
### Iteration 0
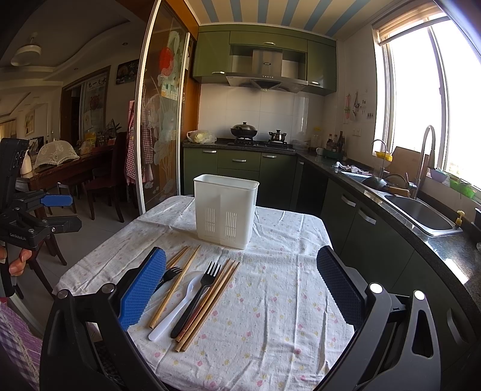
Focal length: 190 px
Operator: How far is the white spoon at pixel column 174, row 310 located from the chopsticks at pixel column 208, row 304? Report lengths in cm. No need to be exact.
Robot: 6

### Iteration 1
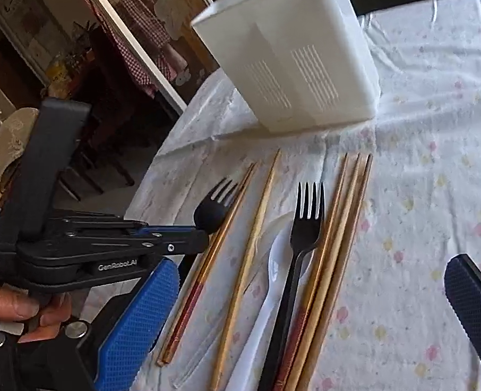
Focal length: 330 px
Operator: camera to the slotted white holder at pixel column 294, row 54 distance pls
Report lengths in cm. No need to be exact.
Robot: 26

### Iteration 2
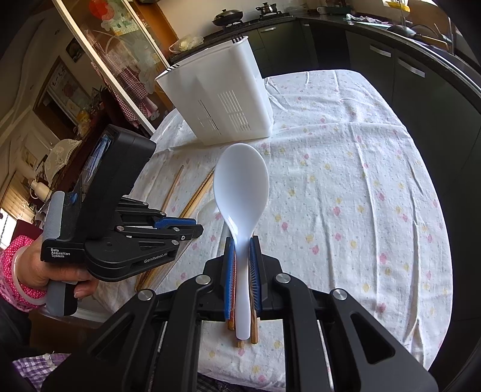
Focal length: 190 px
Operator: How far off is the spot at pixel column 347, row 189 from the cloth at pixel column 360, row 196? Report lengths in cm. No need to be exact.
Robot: 2
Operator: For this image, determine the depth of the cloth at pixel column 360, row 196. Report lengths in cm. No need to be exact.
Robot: 18
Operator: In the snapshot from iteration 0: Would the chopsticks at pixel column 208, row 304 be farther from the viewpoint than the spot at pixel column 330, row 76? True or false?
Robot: False
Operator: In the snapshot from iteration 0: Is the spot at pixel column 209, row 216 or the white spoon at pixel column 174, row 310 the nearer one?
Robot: white spoon at pixel column 174, row 310
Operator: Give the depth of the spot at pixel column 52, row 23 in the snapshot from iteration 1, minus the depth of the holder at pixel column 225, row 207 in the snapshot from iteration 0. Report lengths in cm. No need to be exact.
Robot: 222
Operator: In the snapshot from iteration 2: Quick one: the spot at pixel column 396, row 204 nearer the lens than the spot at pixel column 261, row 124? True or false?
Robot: True
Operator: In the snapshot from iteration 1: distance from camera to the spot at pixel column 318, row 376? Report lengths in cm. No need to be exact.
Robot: 20
